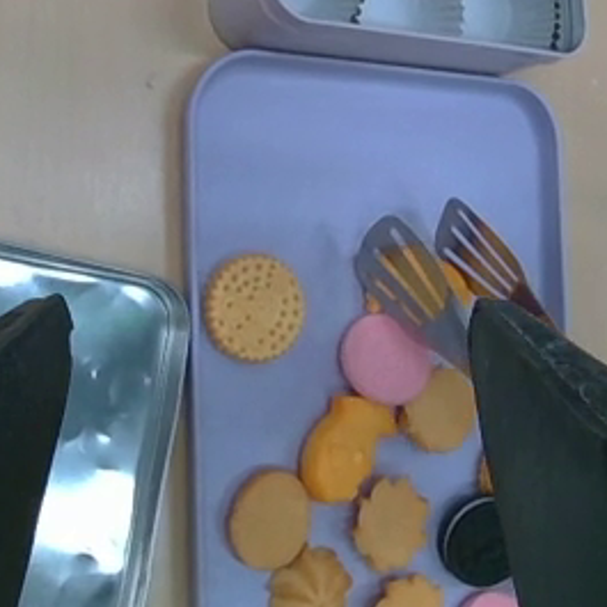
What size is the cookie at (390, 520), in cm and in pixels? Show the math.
Physical size ≈ 4.3 cm
Opposite edges: (385, 574), (394, 480)
Apparent size = sqrt((394 - 385)^2 + (574 - 480)^2) = 94 px
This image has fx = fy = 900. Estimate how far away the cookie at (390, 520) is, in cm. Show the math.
Distance = focal length * physical size / apparent size = 900 * 4.3 / 94 = 41.2 cm
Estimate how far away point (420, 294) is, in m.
0.428
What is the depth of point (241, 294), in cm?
39.9
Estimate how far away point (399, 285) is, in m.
0.431
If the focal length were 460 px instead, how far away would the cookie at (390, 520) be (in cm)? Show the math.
Distance = focal length * physical size / apparent size = 460 * 4.3 / 94 = 21.0 cm
